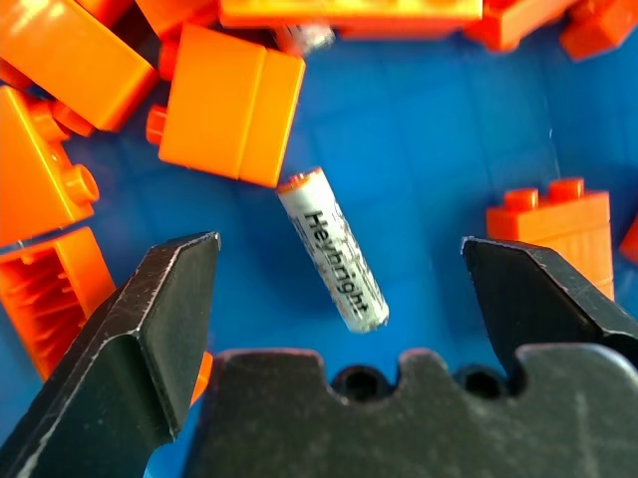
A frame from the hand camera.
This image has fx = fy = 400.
The battery length in m? Use a full sentence.
The overall length of the battery works out to 0.051 m.
What depth does the camera see the orange brick at in m? Use a full sentence.
The distance between the camera and the orange brick comes out to 0.097 m.
Quick one: is the orange brick under 0.014 m wide? (Y/N)
N
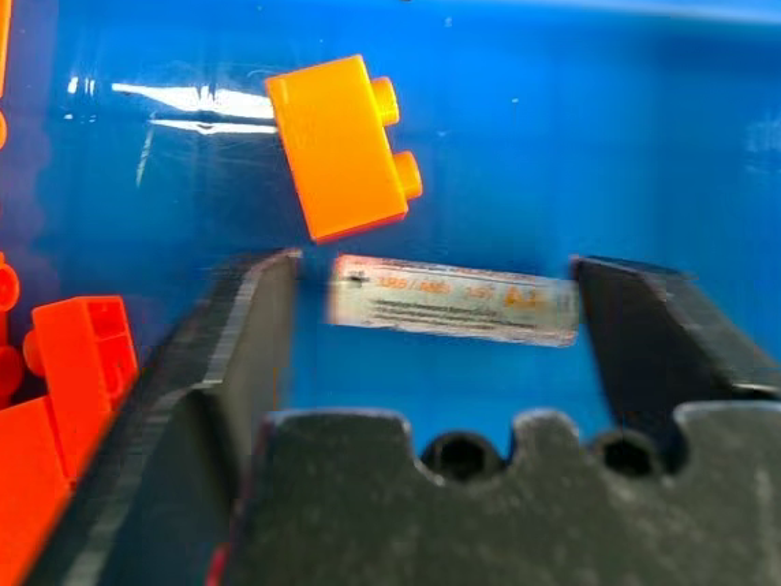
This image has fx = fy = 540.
What depth does the camera see the orange brick at in m? Use a full sentence.
The distance between the camera and the orange brick comes out to 0.097 m.
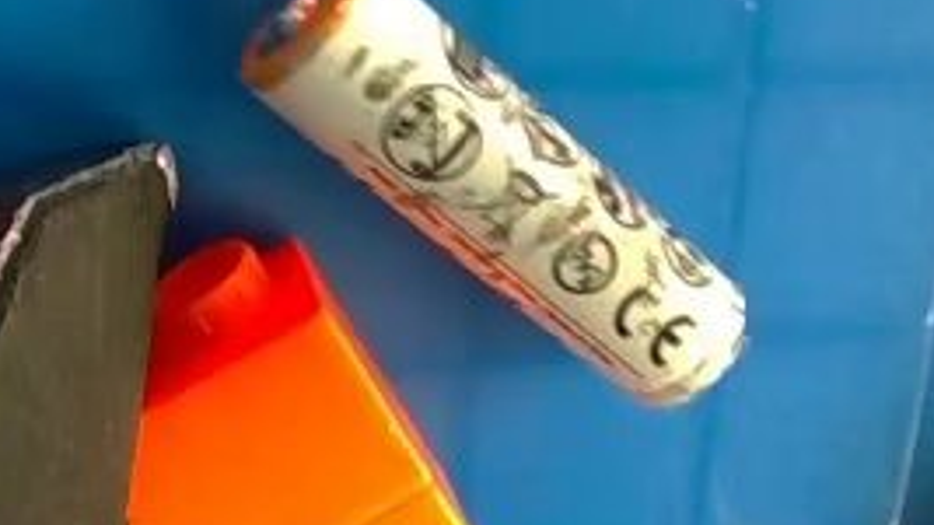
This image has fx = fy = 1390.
What depth does the camera see the slim grey-silver cylindrical battery at in m? Use a full sentence.
The distance between the camera and the slim grey-silver cylindrical battery comes out to 0.109 m.
